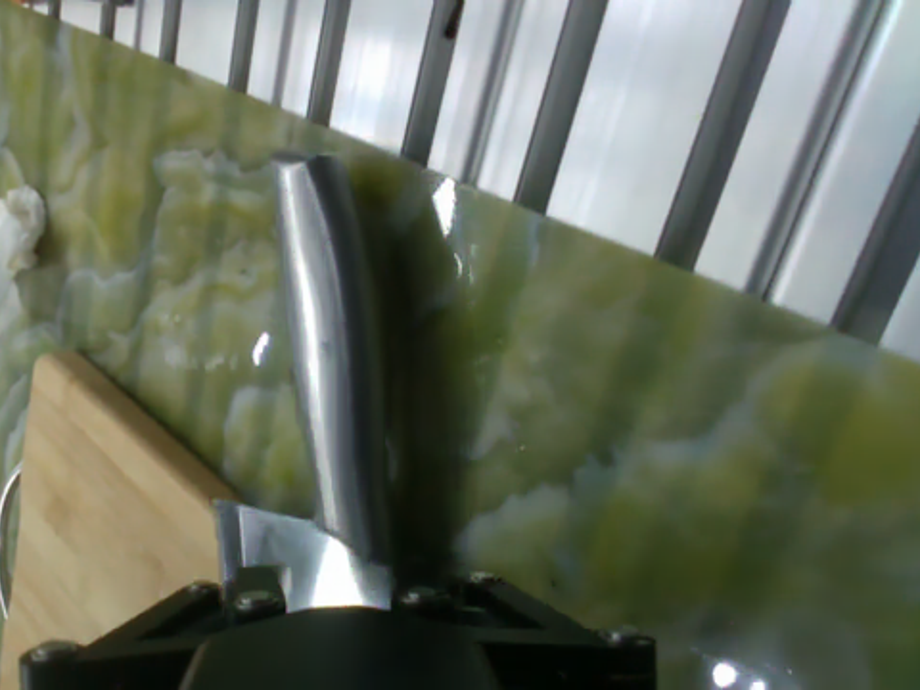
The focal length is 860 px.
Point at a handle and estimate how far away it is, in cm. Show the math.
Location: (332, 307)
Opposite edges: (314, 158), (360, 554)
Size in pixels = sqrt((360 - 314)^2 + (554 - 158)^2) = 399 px
Real size: about 10.1 cm
Distance from the camera = focal length * real size / size in pixels = 860 * 10.1 / 399 = 21.8 cm
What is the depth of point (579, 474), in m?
0.22
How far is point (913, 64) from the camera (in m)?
0.16
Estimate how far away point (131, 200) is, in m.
0.34
